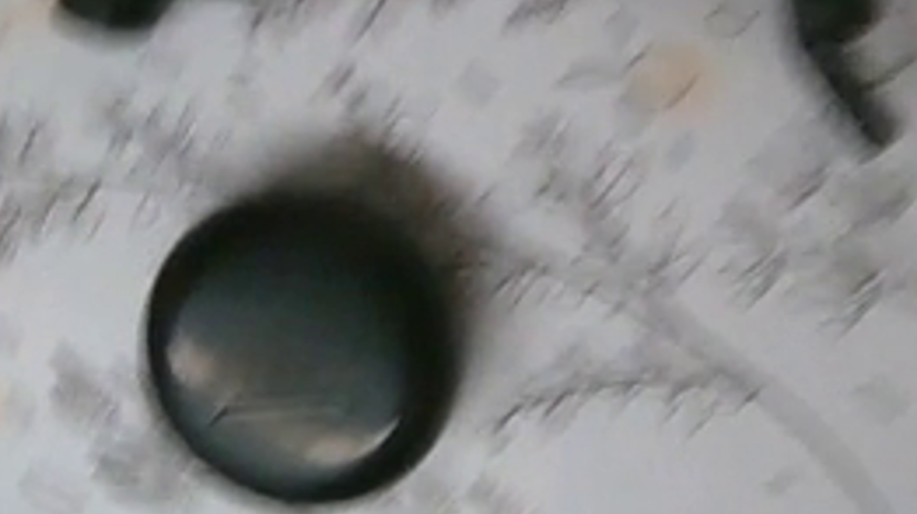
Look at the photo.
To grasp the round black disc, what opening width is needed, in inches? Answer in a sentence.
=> The round black disc measures 2 inches across.
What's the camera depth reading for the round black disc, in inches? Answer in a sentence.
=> The camera sees the round black disc at a depth of 8 inches.
